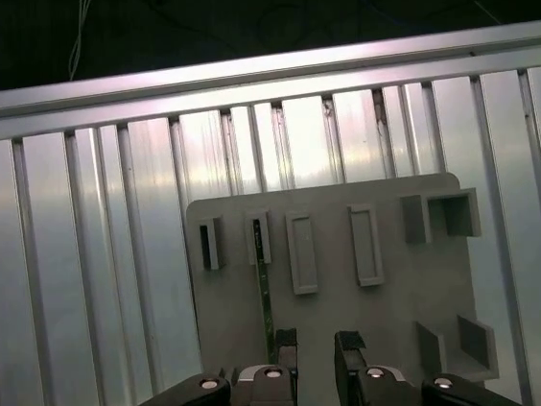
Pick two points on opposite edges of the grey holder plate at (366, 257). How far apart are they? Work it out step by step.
Actual size ≈ 20.6 cm
Edge pixels: (197, 319), (472, 289)
Apparent size = √((472 − 197)² + (319 − 289)²) = 277 px
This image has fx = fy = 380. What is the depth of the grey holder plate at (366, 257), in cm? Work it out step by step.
Depth = focal length × actual size ÷ apparent size = 380 × 20.6 ÷ 277 = 28.3 cm
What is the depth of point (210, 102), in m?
0.292
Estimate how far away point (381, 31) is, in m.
1.127
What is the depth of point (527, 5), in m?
1.149
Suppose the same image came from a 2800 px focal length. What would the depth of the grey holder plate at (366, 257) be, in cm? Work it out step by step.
Depth = focal length × actual size ÷ apparent size = 2800 × 20.6 ÷ 277 = 208.2 cm
